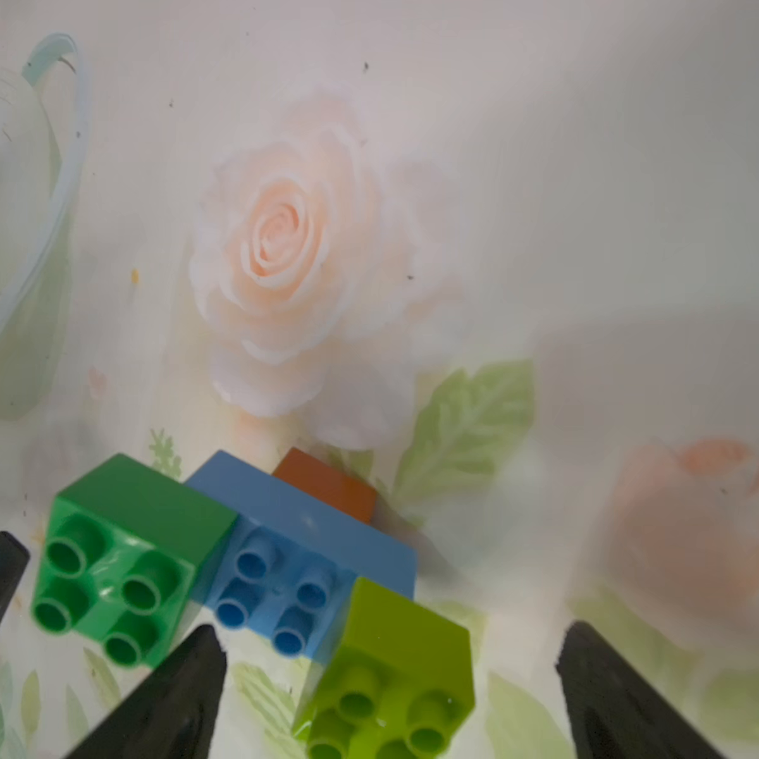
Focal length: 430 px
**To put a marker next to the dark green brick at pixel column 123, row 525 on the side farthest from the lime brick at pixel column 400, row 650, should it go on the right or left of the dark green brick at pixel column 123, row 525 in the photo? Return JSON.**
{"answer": "left"}

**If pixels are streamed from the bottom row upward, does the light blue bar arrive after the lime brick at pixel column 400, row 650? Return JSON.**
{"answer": "yes"}

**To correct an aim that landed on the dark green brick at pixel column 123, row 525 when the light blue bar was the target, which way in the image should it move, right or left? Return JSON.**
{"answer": "right"}

